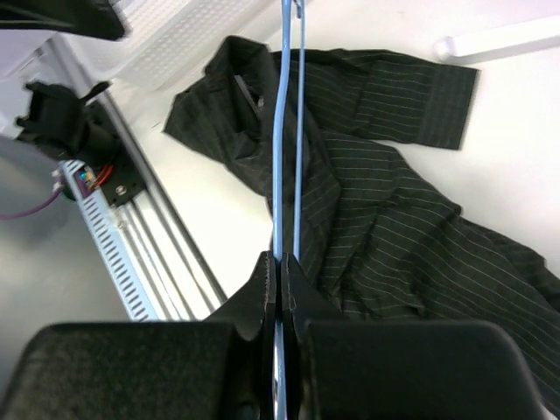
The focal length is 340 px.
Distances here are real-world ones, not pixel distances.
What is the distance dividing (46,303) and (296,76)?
512 mm

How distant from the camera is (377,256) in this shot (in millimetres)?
364

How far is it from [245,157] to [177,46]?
24.9 cm

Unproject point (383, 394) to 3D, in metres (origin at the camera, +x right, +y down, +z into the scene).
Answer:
(0.009, 0.016, 0.030)

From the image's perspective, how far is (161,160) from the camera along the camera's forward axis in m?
0.532

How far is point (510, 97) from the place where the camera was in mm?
416

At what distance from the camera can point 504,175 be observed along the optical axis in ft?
1.309

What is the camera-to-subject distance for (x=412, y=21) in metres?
0.471

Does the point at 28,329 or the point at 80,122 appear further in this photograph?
the point at 28,329

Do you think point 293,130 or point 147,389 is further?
point 293,130

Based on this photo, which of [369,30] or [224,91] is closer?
[224,91]

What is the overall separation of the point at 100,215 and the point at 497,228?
557 millimetres

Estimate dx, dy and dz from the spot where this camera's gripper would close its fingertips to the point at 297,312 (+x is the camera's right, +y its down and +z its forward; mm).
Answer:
(5, 4, -68)

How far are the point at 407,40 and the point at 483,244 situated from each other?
0.980 feet

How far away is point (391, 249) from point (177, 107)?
343 millimetres

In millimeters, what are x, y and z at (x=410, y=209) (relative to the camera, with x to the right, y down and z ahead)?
(134, -5, 360)

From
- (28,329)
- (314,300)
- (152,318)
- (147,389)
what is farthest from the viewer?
(28,329)

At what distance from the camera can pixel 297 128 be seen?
1.202 ft

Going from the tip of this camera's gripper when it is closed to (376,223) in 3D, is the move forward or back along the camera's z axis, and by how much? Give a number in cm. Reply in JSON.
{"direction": "forward", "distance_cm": 22.6}

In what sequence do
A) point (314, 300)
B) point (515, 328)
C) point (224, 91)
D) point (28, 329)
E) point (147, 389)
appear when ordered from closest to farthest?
point (147, 389) < point (314, 300) < point (515, 328) < point (224, 91) < point (28, 329)

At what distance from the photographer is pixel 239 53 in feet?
1.511

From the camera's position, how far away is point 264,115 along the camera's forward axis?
406 mm

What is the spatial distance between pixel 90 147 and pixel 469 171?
51.4 centimetres

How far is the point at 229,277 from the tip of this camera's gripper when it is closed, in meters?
0.326

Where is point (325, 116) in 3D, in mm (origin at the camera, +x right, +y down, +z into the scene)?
(55, -129, 454)

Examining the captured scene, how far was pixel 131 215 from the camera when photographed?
52.5 centimetres

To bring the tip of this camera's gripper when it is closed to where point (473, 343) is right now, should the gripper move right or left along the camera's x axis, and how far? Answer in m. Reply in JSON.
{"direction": "right", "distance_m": 0.020}
